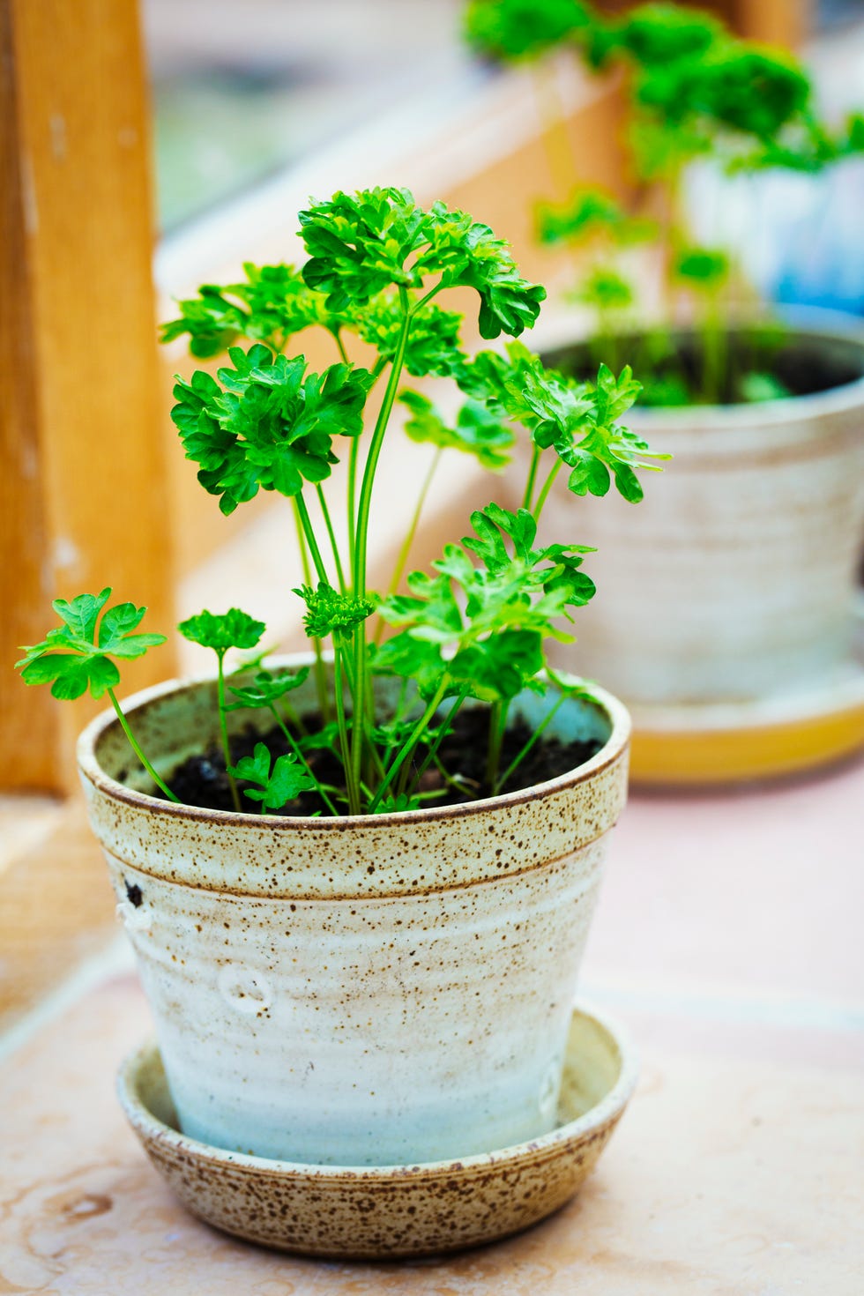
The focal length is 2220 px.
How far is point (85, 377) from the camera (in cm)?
74.7
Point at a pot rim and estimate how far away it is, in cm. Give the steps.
Pixel: (333, 821)
Edge pixels: (80, 766), (613, 763)
Span in the image = √((613 - 80)² + (766 - 763)²) = 533 px
Physical span ≈ 13.4 cm
Depth = focal length · physical span / span in the image = 2220 · 13.4 / 533 = 55.8 cm
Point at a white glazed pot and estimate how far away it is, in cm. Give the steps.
Pixel: (353, 945)
Edge pixels: (116, 895), (571, 987)
Span in the image = √((571 - 116)² + (987 - 895)²) = 464 px
Physical span ≈ 11.7 cm
Depth = focal length · physical span / span in the image = 2220 · 11.7 / 464 = 56.0 cm
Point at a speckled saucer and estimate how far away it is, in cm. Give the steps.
Pixel: (390, 1191)
Edge pixels: (173, 1188), (604, 1144)
Span in the image = √((604 - 173)² + (1188 - 1144)²) = 433 px
Physical span ≈ 11.2 cm
Depth = focal length · physical span / span in the image = 2220 · 11.2 / 433 = 57.4 cm
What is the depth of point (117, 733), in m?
0.604
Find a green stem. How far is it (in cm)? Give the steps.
Pixel: (364, 528)
Edge pixels: (353, 769), (399, 291)
Span in the image = √((399 - 353)² + (769 - 291)²) = 480 px
Physical span ≈ 12.1 cm
Depth = focal length · physical span / span in the image = 2220 · 12.1 / 480 = 56.0 cm
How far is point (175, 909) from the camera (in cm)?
55.6
